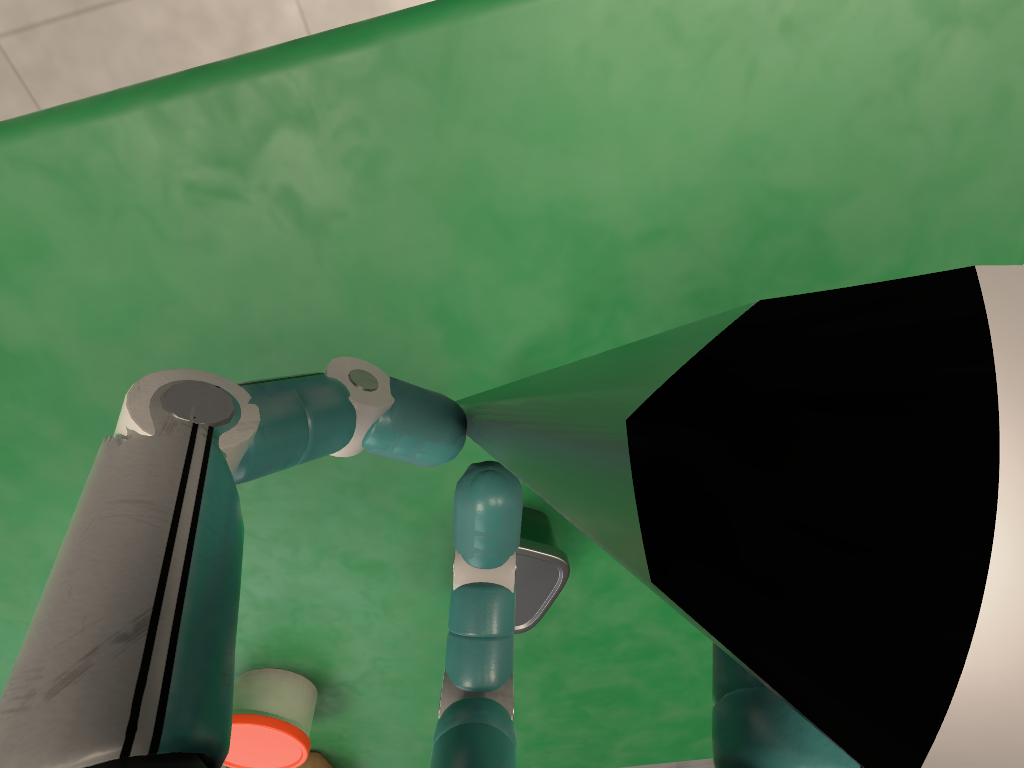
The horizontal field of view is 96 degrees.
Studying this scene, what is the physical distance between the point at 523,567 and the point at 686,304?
0.215 m

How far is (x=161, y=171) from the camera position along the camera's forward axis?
0.251 meters

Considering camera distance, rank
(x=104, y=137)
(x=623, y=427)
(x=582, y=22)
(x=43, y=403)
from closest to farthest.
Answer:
(x=623, y=427) < (x=582, y=22) < (x=104, y=137) < (x=43, y=403)

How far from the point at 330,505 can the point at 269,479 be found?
51mm

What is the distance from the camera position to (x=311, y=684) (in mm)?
511

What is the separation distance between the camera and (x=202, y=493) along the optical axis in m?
0.061

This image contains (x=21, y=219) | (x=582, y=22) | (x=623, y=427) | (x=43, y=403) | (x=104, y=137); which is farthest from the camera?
(x=43, y=403)

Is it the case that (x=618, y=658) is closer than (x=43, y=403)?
No

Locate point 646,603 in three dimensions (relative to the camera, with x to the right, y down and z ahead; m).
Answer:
(0.130, 0.212, 0.447)

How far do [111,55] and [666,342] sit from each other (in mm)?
1364

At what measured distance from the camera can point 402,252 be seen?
274mm

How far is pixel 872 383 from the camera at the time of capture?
0.023m

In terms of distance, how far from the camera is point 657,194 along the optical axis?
0.259 meters

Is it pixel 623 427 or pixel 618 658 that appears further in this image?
pixel 618 658

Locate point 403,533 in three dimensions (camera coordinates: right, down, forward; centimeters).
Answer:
(-9.3, 12.8, 39.6)

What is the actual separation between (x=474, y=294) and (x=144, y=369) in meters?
0.231

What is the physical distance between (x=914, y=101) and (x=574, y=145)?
17.4 centimetres

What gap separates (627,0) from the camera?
0.216 metres

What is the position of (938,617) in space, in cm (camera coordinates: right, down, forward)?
(1.8, 1.0, 1.9)

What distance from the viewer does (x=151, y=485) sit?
58 mm

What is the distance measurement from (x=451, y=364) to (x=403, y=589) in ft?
0.807

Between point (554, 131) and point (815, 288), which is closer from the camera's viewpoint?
point (554, 131)

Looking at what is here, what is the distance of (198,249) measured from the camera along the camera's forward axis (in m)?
0.273
